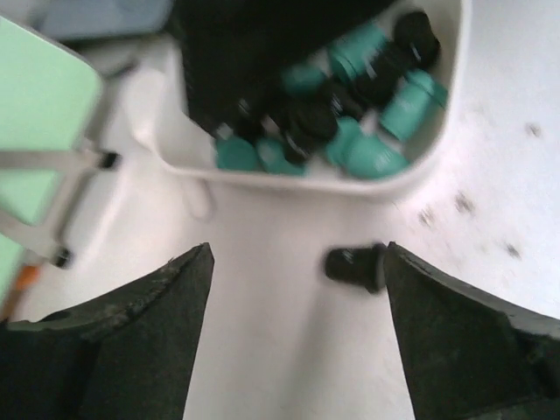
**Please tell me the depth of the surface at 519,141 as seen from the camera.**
I'd say 8.9 in.

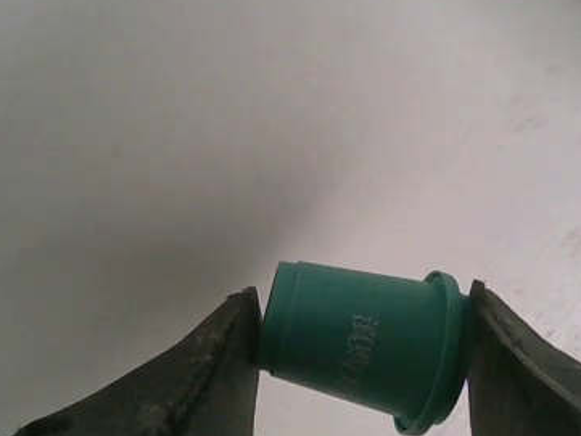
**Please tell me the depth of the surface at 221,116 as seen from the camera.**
I'd say 8.8 in.

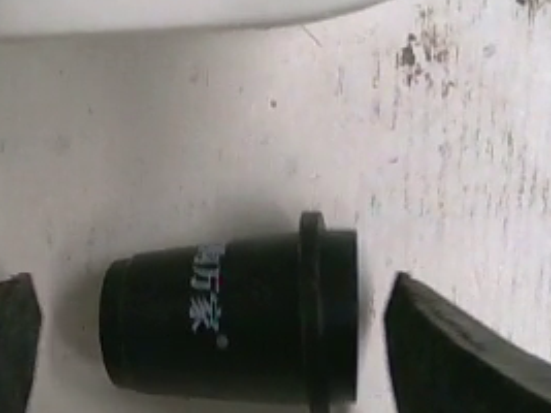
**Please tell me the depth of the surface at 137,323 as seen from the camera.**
I'd say 5.3 in.

